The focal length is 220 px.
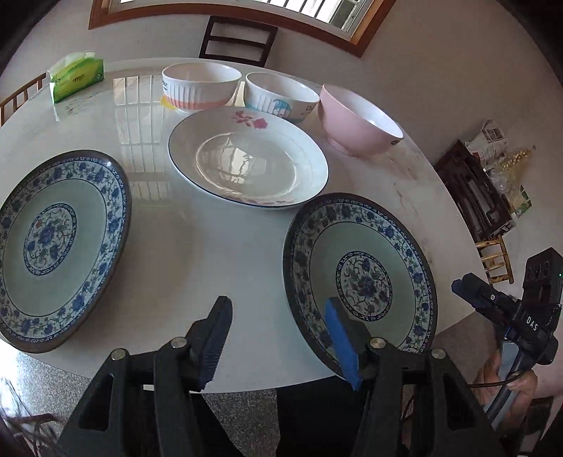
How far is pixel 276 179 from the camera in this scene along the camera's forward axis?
23.0 centimetres

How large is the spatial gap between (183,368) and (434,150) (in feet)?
7.628

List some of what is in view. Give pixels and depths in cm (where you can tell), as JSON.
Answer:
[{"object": "cartoon bowl", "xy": [282, 97], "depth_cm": 22.5}, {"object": "ribbed bowl", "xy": [201, 88], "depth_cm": 19.9}, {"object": "pink bowl", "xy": [359, 121], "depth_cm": 23.3}, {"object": "dark cabinet", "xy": [472, 190]}, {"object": "dark chair", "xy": [239, 40]}, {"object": "green tissue pack", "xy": [76, 76]}]

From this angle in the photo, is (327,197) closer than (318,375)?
No

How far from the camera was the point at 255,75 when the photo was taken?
0.257m

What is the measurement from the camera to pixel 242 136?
249 millimetres

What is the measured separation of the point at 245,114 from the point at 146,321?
0.257 meters

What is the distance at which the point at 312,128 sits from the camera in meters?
0.329

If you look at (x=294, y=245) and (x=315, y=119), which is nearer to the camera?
(x=294, y=245)

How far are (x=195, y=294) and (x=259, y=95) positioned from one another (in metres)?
0.245

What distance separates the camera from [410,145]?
0.547m

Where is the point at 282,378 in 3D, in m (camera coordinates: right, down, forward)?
(0.004, 0.098, 0.133)

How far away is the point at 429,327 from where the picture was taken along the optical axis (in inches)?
7.00

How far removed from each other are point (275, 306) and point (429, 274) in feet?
0.638

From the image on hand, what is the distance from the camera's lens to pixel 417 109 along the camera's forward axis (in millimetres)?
1145

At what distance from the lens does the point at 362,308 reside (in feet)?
0.591

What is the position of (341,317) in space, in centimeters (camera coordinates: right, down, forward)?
(3.0, 3.6, 9.5)

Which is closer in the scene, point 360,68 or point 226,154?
point 226,154
